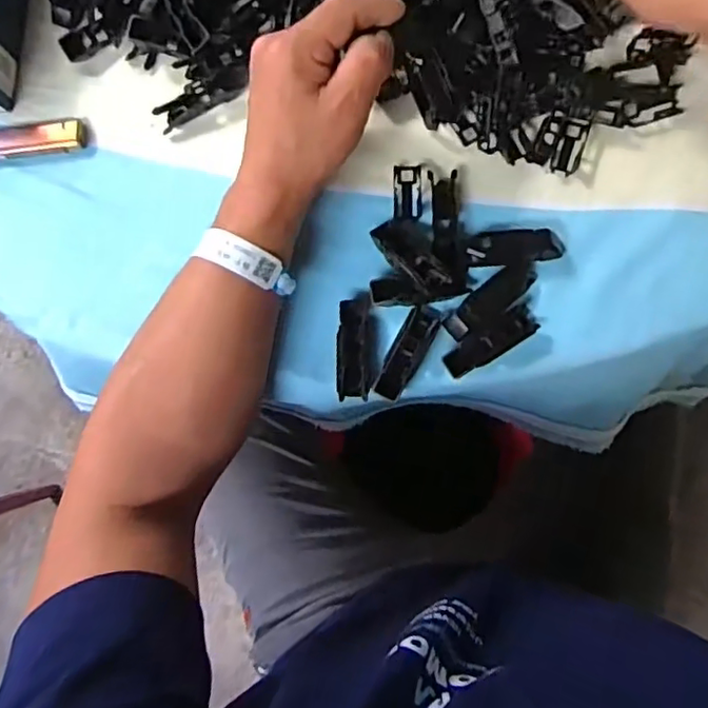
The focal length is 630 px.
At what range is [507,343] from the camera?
16.55 inches

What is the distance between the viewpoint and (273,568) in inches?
27.29

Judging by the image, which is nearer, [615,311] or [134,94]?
[615,311]

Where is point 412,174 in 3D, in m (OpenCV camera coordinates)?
(0.042, -0.128, 0.448)

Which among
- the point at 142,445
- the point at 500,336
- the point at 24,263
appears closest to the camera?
the point at 142,445

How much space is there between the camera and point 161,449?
37.4 cm

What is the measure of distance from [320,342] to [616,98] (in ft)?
0.89

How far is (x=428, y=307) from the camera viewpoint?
0.43 meters

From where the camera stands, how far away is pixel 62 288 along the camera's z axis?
46.8 centimetres

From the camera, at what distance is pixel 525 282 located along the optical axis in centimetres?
42.9

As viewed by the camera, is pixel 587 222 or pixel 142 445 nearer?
pixel 142 445

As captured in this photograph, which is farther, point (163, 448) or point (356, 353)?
point (356, 353)

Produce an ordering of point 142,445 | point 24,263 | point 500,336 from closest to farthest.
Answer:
point 142,445 → point 500,336 → point 24,263

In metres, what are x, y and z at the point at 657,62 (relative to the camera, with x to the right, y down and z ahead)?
(0.213, -0.204, 0.442)

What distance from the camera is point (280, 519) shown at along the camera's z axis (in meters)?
0.70

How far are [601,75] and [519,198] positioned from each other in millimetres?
102

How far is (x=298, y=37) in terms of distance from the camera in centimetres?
35.6

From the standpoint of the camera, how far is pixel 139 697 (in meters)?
0.30

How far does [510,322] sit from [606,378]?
0.277 ft

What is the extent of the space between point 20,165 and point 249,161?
20.7cm

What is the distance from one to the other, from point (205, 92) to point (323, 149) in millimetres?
147

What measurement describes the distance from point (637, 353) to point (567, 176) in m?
0.13

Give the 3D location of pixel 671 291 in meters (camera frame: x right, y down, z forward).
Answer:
(0.213, -0.042, 0.424)
